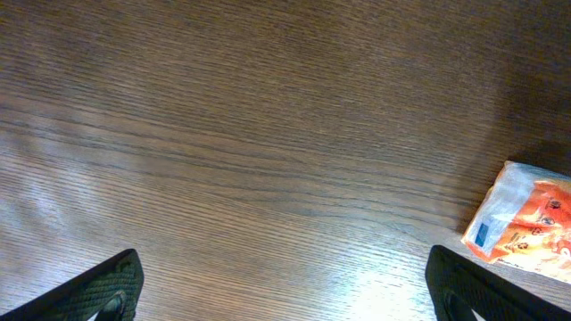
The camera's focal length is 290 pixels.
**Am I, at my fingertips, closer than 0.2m to the packet at (518, 232)? Return a boolean.**
True

